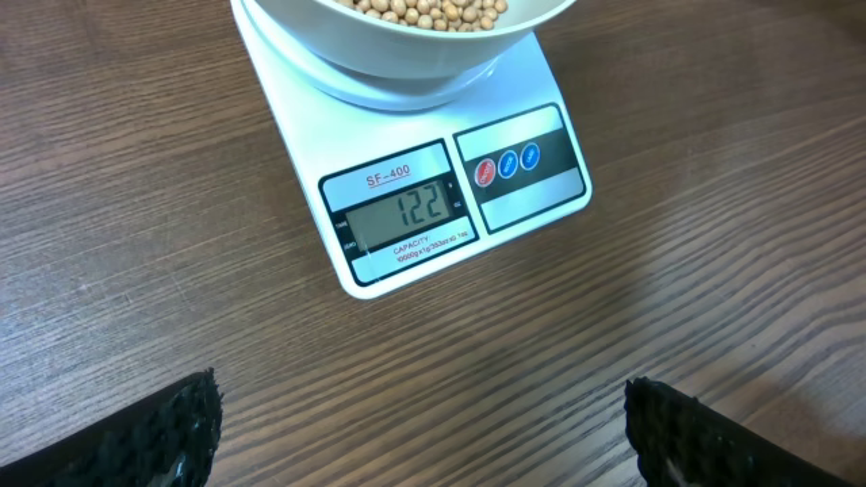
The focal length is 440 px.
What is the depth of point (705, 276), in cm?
28.2
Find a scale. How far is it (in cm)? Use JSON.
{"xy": [440, 167], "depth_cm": 22.4}
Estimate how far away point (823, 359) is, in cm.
29.7
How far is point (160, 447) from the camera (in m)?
0.076
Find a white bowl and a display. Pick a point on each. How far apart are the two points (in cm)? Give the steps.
White bowl: pixel (386, 49), depth: about 15.1 cm
Display: pixel (416, 209), depth: about 21.9 cm
Difference in the image plane: about 5.0 cm
Depth difference = 21.9 - 15.1 = 6.8 cm
Distance = sqrt(difference in the image plane^2 + depth difference^2) = sqrt(5.0^2 + 6.8^2) = 8.4 cm
